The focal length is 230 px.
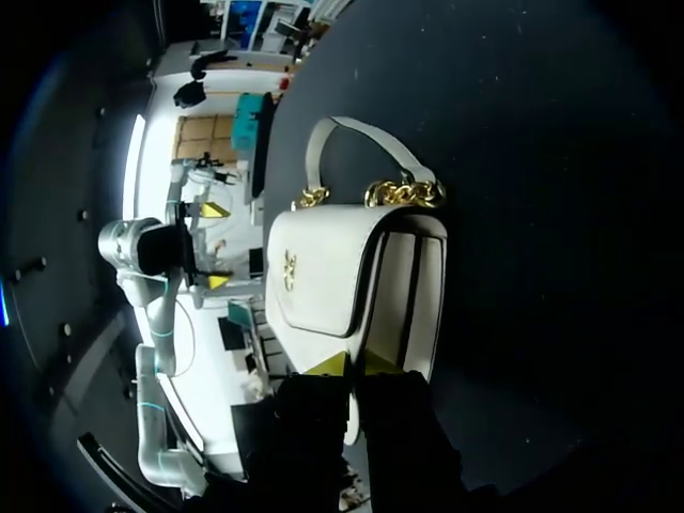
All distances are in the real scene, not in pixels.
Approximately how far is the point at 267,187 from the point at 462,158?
61.5 cm

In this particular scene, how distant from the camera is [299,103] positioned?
13.12 inches

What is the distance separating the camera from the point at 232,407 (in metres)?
1.150

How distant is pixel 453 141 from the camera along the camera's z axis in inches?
3.73

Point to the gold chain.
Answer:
[403, 193]

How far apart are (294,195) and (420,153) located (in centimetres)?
26.8

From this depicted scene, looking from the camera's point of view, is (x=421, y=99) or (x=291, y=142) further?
(x=291, y=142)

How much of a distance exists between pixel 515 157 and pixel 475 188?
0.084 feet

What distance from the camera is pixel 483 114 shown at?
7.6cm

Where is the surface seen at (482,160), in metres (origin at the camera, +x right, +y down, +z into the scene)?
(0.058, -0.048, 0.083)

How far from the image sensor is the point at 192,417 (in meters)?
2.678

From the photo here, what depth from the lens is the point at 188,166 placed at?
1.022 metres

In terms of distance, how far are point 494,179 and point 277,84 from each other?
364.2 cm

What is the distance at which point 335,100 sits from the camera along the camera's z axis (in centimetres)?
20.7

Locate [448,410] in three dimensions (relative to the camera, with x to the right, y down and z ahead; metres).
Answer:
(0.055, 0.084, 0.104)

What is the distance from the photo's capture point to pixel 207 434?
2843 mm

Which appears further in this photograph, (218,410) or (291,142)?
(218,410)

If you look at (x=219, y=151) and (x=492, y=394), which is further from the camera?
(x=219, y=151)
